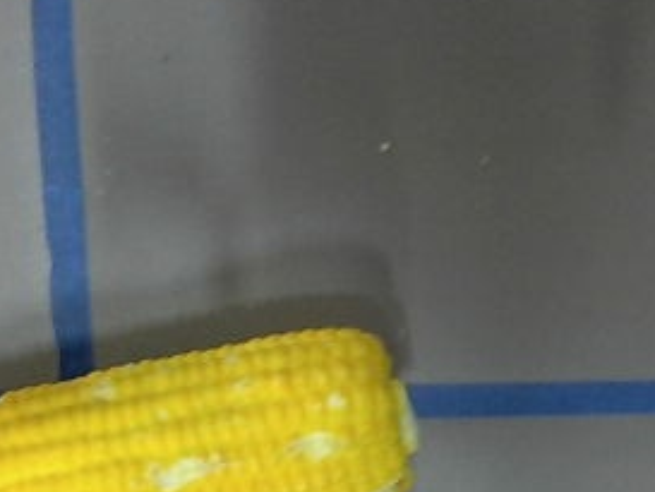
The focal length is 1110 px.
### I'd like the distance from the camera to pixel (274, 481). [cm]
26cm

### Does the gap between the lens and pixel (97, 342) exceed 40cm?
nope

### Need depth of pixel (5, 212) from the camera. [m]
0.29m

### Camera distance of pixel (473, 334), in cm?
30cm

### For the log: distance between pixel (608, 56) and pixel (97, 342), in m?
0.15m

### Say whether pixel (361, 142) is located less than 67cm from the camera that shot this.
yep

